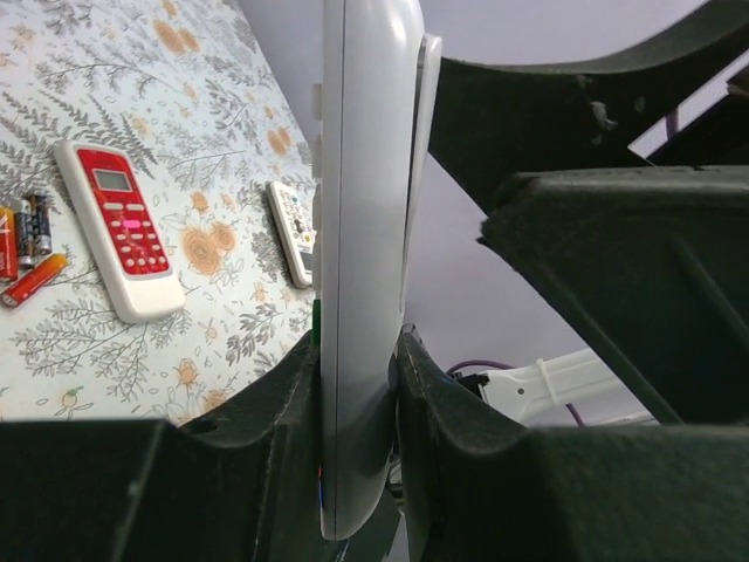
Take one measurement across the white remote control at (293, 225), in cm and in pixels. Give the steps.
Physical size ≈ 12.9 cm
Edges: (280, 182), (311, 283)
Apparent size = √((311 − 280)² + (283 − 182)²) = 106 px
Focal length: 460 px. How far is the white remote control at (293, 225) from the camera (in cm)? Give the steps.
Distance = focal length × physical size ÷ apparent size = 460 × 12.9 ÷ 106 = 56.0 cm
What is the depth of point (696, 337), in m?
0.093
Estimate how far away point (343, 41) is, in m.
0.079
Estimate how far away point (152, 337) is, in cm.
32.5
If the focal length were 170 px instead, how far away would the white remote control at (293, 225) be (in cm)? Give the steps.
Distance = focal length × physical size ÷ apparent size = 170 × 12.9 ÷ 106 = 20.7 cm
